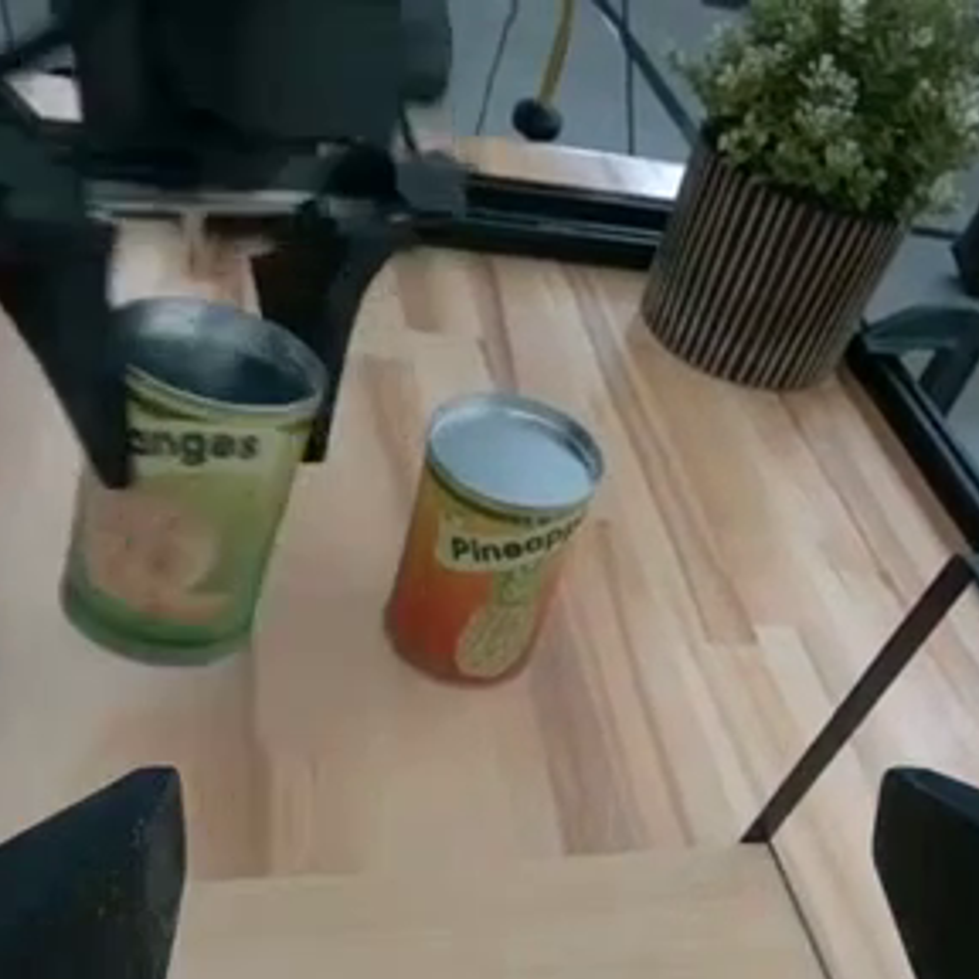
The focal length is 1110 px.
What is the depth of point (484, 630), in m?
0.446
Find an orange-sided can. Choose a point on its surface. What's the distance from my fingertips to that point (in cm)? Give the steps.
Where the fingertips would meet: at (550, 811), depth: about 10.9 cm
Orange-sided can: at (514, 457), depth: about 41.2 cm
Forward = object depth - fingertip depth = 41.2 - 10.9 = 30.3 cm
Right of the fingertips: about 1.6 cm
Down from the fingertips: about -8.0 cm
Straight-line distance = sqrt(forward^2 + right^2 + down^2) = sqrt(30.3^2 + 1.6^2 + (-8.0)^2) = 31.4 cm
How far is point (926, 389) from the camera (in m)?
0.724
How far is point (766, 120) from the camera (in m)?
0.569
